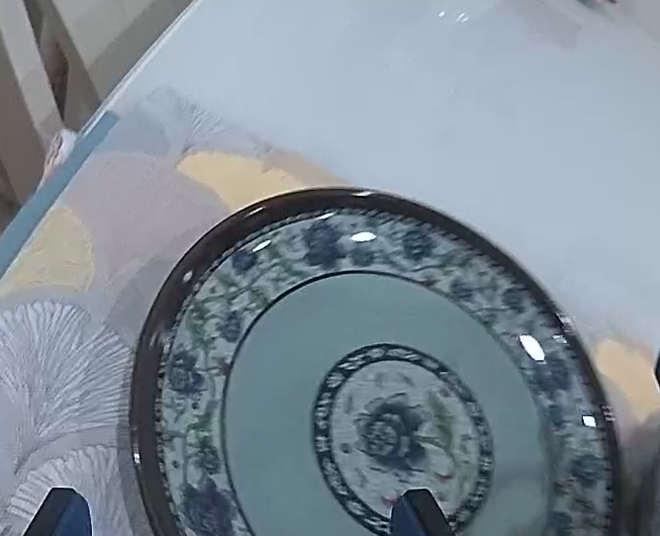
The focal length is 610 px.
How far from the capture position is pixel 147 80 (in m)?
0.257

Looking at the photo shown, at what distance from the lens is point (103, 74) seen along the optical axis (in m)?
0.400

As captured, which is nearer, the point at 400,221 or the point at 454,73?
the point at 400,221

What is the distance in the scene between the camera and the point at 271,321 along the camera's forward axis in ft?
0.618

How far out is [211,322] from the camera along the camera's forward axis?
0.174 metres

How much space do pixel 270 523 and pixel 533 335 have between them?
12.7 centimetres

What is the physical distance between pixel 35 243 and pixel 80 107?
24.6 cm

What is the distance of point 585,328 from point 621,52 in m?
0.500

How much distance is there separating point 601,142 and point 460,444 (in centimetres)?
31.6

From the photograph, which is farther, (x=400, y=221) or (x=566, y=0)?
(x=566, y=0)

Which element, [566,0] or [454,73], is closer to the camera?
[454,73]

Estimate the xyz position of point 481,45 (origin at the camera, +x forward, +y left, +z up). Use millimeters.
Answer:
(425, -116, 167)

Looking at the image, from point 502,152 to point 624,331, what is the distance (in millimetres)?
120

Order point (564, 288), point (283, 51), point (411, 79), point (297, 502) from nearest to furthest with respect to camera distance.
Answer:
point (297, 502) < point (564, 288) < point (283, 51) < point (411, 79)

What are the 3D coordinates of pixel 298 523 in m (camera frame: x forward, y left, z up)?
(0.157, 0.007, -0.070)

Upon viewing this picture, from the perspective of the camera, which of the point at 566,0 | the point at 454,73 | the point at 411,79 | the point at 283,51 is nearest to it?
the point at 283,51

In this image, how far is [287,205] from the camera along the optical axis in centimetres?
20.0

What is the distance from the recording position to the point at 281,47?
31.3 cm

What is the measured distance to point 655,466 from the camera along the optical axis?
0.211 metres

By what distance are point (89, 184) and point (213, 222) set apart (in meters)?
0.045

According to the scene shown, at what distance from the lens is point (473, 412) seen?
8.00 inches

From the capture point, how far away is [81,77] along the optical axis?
0.371 metres

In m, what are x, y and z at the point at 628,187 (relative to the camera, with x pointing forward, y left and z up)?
(0.396, -0.215, 0.062)
